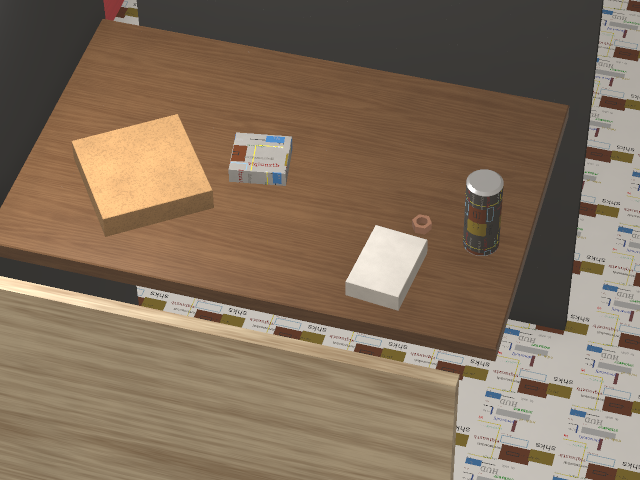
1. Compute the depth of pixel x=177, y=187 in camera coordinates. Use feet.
Looks like 10.1 feet.
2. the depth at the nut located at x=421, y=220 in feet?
Close to 10.1 feet.
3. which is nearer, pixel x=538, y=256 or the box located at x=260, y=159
Closer: the box located at x=260, y=159
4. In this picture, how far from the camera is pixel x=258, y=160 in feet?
About 10.3 feet from the camera.
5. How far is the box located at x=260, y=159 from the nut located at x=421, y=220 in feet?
I get 0.9 feet.
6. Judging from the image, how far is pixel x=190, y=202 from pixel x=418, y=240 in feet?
That's roughly 1.1 feet.
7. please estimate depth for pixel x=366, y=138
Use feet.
It's about 10.5 feet away.
